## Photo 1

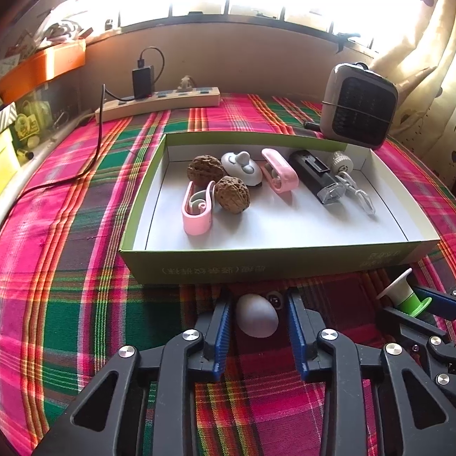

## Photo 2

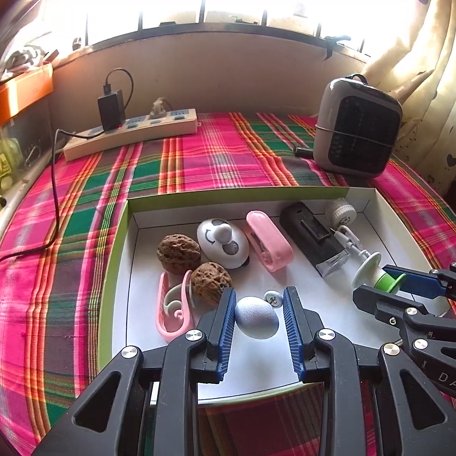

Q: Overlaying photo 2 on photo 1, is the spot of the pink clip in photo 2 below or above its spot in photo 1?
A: Below
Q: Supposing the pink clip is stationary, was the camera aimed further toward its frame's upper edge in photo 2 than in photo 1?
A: Yes
